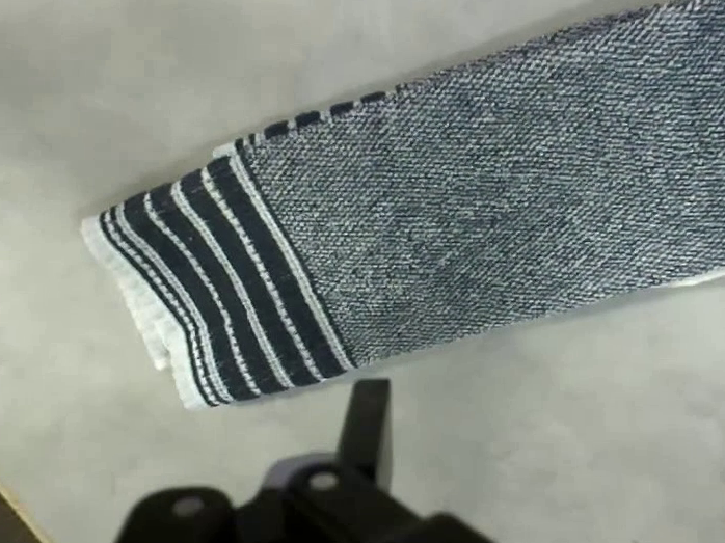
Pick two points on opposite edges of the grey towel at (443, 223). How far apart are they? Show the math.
Physical size ≈ 15.4 cm
Opposite edges: (400, 85), (478, 333)
Size in pixels = √((478 − 400)² + (333 − 85)²) = 260 px
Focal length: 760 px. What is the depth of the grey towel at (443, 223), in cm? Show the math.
Depth = focal length × physical size ÷ size in pixels = 760 × 15.4 ÷ 260 = 45.0 cm
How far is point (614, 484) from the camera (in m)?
0.528
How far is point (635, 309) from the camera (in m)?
0.479
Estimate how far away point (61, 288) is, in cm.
48.5
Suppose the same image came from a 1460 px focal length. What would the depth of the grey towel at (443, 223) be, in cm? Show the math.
Depth = focal length × physical size ÷ size in pixels = 1460 × 15.4 ÷ 260 = 86.5 cm
